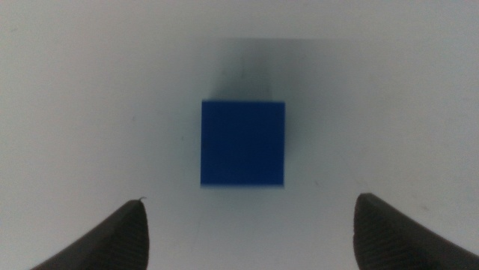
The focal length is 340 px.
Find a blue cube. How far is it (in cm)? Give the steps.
Position in the image: (242, 124)
Edge pixels: (242, 185), (243, 101)
Size in the image = sqrt((243 - 242)^2 + (185 - 101)^2) = 84 px
Real size ≈ 5.1 cm
Depth = focal length * real size / size in the image = 340 * 5.1 / 84 = 20.6 cm
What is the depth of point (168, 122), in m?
0.255
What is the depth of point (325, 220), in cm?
26.4
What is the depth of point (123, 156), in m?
0.255
